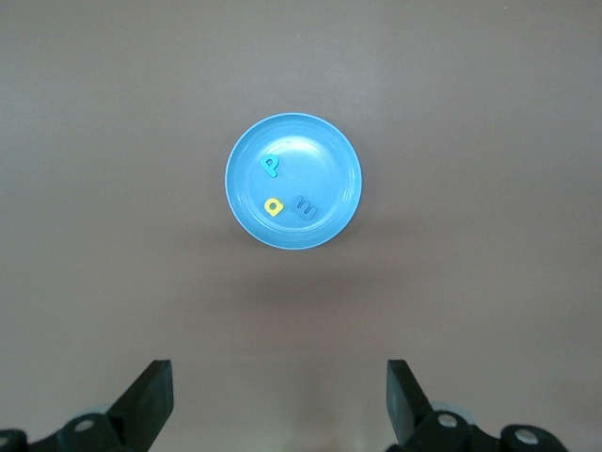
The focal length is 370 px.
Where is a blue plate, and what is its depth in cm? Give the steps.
Pixel: (320, 156)
Edge pixels: (293, 113), (293, 250)
Span in pixels = 250 - 113 = 137 px
Actual span ~ 19.7 cm
Depth = focal length * actual span / span in pixels = 370 * 19.7 / 137 = 53.2 cm
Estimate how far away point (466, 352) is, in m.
0.608
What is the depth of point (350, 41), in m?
0.507
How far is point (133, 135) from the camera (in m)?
0.539
